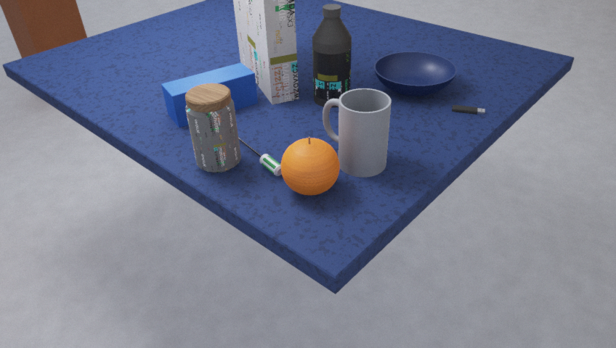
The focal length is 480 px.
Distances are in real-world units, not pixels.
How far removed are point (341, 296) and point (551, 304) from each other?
1.981ft

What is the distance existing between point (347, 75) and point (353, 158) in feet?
0.710

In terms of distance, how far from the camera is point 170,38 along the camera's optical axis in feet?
3.781

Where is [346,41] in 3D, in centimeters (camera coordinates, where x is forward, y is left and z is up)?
(79.5, -6.4, 21.7)

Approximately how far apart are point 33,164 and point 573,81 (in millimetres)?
2620

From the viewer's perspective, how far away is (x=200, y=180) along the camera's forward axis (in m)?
0.695

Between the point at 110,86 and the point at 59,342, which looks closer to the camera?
the point at 110,86

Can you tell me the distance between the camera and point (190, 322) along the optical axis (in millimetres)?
1382

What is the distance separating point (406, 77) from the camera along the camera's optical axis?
0.934m

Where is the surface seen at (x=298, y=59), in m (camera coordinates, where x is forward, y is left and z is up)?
(1.028, 0.021, 0.243)

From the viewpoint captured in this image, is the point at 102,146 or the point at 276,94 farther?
the point at 102,146

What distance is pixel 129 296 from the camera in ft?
4.803

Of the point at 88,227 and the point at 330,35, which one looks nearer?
the point at 330,35

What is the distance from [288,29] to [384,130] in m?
0.269

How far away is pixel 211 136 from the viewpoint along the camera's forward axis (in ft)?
2.183

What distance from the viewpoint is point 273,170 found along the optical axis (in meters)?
0.690

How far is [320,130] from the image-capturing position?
795 mm
